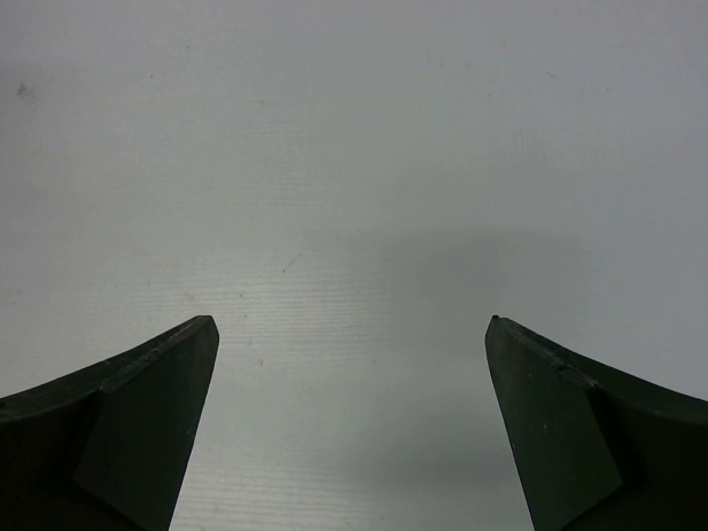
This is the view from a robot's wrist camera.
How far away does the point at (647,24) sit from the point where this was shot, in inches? 14.7 inches, roughly.
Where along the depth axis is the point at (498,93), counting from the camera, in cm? It's 36.1 centimeters away.
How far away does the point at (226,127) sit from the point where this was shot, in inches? I'd estimate 14.1 inches.
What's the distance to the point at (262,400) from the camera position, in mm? It's 314 millimeters away.
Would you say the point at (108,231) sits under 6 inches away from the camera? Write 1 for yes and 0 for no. 0
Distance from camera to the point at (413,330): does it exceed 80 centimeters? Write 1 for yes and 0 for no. 0
